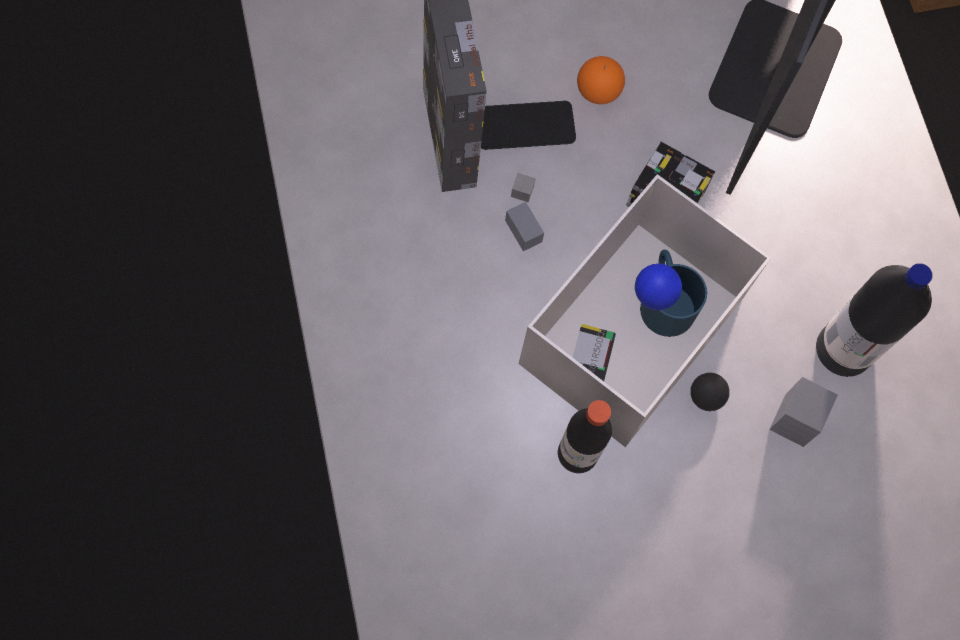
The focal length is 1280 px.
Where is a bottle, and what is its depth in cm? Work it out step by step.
Position in the image: (875, 319)
Edge pixels: (855, 295), (899, 339)
Span in pixels = √((899 - 855)² + (339 - 295)²) = 62 px
Physical span ≈ 8.5 cm
Depth = focal length × physical span / span in pixels = 1280 × 8.5 / 62 = 175.5 cm
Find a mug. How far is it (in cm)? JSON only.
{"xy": [684, 307], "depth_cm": 194.3}
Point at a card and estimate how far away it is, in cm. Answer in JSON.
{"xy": [594, 349], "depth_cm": 191.7}
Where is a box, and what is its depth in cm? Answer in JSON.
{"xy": [453, 91], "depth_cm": 171.3}
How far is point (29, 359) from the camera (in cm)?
254.7
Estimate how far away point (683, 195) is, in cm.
182.4
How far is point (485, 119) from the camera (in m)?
2.031
